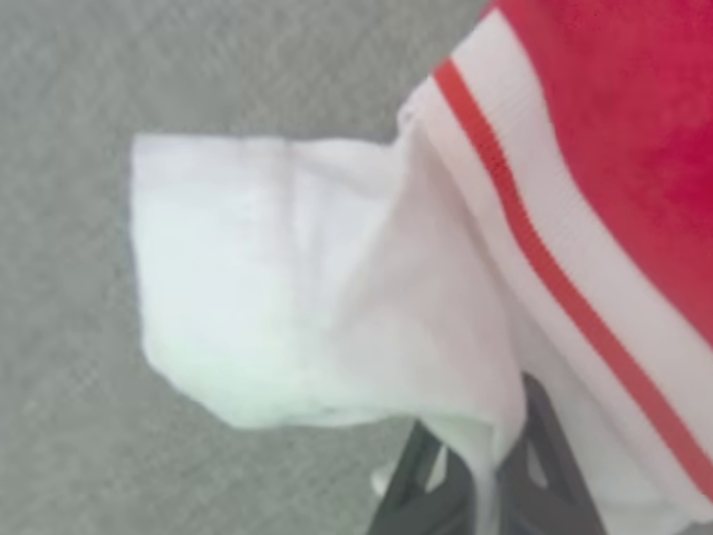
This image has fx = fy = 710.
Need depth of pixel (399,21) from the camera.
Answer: approx. 0.149 meters
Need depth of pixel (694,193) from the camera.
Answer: approx. 0.112 meters
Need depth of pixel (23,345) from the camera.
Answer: approx. 0.184 meters
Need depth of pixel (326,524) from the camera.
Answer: approx. 0.152 meters
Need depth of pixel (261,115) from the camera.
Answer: approx. 0.161 meters
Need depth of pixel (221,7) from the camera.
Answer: approx. 0.166 meters
